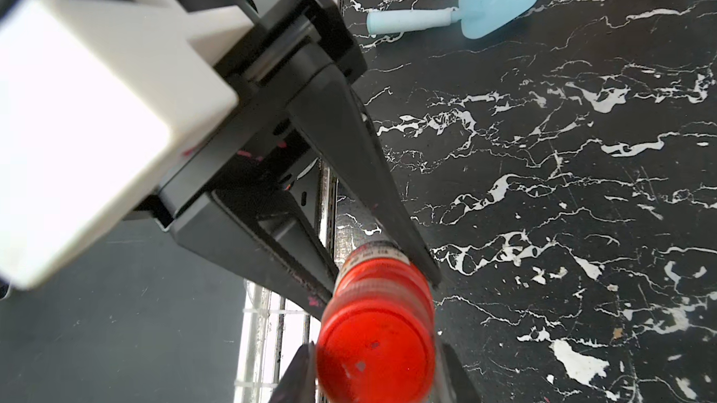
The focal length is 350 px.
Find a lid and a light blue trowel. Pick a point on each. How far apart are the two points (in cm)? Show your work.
Lid: pixel (374, 361), depth ≈ 8.9 cm
Light blue trowel: pixel (461, 13), depth ≈ 41.8 cm
Offset across the image ≈ 23.8 cm
Depth offset = 41.8 - 8.9 = 32.9 cm
Distance = sqrt(offset across the image^2 + depth offset^2) = sqrt(23.8^2 + 32.9^2) = 40.6 cm
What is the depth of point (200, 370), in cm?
36.4
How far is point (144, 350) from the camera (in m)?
0.39
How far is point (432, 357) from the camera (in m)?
0.09
